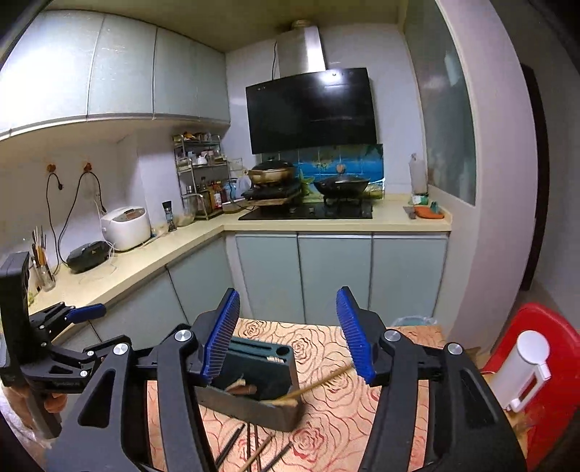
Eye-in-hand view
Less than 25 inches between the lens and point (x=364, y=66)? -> no
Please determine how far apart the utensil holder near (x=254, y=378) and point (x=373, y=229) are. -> 33.2 inches
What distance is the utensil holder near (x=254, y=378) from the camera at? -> 11.1 inches
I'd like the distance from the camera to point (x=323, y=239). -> 41.6 inches
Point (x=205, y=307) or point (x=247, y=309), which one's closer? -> point (x=205, y=307)
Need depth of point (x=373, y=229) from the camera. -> 37.8 inches
